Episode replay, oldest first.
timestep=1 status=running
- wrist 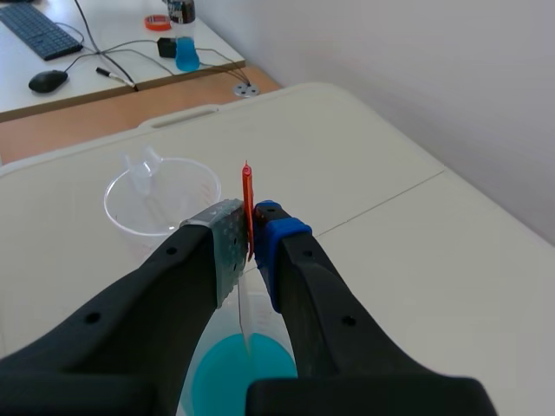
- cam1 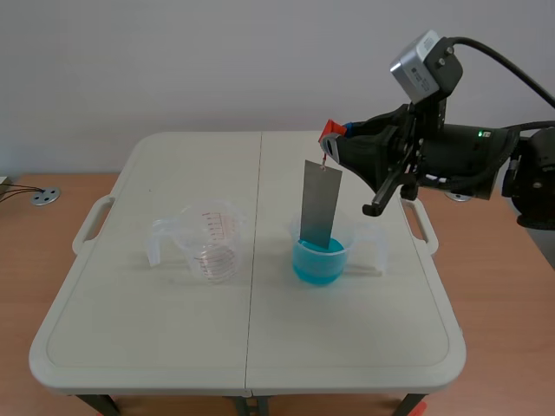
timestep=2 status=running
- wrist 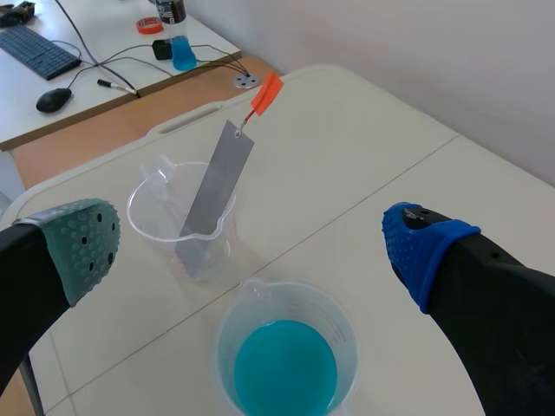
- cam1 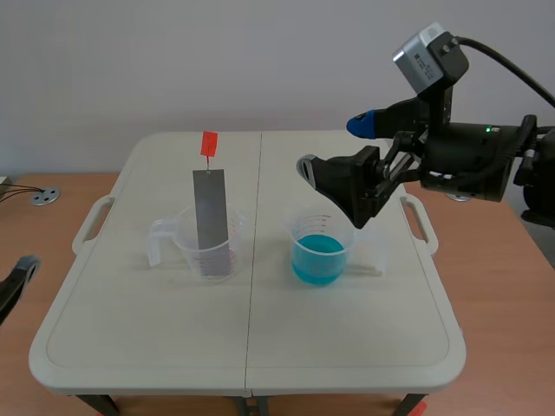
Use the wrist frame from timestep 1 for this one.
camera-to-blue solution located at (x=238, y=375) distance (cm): 26
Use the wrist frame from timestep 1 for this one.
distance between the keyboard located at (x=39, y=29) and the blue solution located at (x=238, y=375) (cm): 126
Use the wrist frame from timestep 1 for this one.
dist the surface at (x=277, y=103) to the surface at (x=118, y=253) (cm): 33
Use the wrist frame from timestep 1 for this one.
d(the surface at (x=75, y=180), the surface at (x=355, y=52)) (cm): 60
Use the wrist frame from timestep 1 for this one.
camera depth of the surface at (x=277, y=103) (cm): 54
